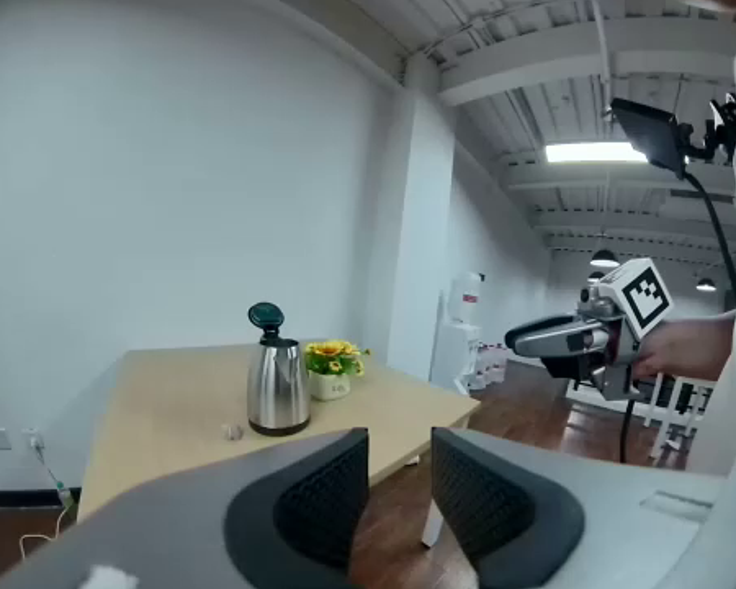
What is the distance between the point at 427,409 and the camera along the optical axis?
67.4cm

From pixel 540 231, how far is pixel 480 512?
595.1 cm

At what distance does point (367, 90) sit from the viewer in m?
1.49

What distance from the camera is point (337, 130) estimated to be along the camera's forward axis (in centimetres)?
140.1

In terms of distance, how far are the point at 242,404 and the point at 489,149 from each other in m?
3.40

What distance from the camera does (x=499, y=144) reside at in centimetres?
252.8

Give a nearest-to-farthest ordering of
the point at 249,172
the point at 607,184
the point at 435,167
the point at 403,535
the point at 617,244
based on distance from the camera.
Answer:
1. the point at 403,535
2. the point at 249,172
3. the point at 435,167
4. the point at 607,184
5. the point at 617,244

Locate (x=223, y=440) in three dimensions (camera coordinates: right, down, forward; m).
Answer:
(-0.325, 0.312, 0.459)

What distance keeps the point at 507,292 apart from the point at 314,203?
3.17 meters

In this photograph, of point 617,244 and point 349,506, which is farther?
point 617,244

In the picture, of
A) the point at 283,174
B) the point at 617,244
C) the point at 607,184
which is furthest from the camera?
the point at 617,244

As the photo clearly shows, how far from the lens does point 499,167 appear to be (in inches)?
109.99

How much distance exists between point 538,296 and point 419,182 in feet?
15.11

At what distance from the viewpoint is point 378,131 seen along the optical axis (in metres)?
1.61

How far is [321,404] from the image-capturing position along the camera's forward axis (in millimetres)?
679

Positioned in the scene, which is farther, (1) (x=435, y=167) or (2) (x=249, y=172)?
(1) (x=435, y=167)

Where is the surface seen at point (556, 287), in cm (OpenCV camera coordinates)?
(413.5, -20.9, 449.6)

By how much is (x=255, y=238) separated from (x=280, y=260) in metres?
0.17

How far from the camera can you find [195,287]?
3.351ft

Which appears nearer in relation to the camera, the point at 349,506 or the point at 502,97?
the point at 349,506

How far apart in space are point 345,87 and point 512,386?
3.41 meters

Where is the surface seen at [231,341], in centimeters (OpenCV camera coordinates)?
(-67.3, 22.1, 114.3)

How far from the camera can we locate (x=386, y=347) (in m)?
1.52
